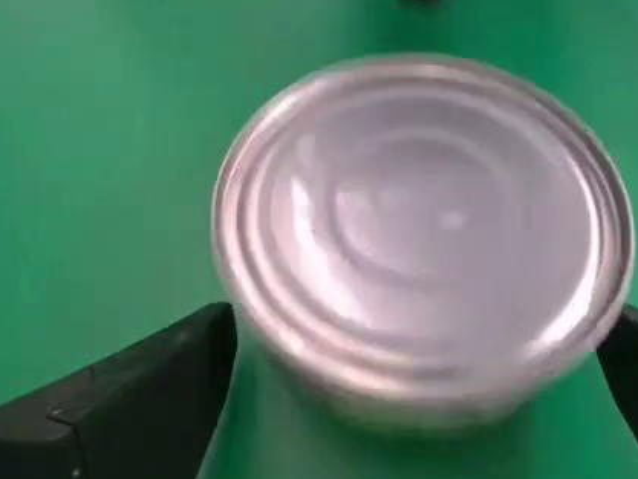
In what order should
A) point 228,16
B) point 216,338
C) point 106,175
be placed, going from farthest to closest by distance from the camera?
point 228,16 > point 106,175 > point 216,338

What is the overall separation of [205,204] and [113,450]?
90 mm

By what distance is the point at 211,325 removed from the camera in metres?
0.095

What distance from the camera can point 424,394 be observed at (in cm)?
7.4

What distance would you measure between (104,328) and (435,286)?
88 millimetres

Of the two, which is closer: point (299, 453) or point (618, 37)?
point (299, 453)

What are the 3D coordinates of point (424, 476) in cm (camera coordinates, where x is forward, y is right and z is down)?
(10.5, 2.3, 5.1)

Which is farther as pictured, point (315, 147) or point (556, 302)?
point (315, 147)

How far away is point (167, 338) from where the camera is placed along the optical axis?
8.7 cm

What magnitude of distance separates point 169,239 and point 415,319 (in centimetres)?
8.6

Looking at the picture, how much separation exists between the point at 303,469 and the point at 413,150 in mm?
72

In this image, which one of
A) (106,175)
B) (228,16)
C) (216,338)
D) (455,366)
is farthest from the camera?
(228,16)

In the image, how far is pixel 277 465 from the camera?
10.9cm

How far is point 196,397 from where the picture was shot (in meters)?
0.090

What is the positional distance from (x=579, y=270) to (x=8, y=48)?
8.33 inches

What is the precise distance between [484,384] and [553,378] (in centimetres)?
1.2

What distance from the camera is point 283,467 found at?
10.9 centimetres

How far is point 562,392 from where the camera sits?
11.1 centimetres

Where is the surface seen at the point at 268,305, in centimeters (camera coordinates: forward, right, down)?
(8.6, -0.8, 1.1)

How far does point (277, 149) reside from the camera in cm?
10.3

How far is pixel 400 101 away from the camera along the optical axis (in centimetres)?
10.7

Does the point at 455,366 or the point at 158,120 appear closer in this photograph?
the point at 455,366

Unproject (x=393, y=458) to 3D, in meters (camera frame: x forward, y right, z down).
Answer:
(0.108, 0.017, 0.048)
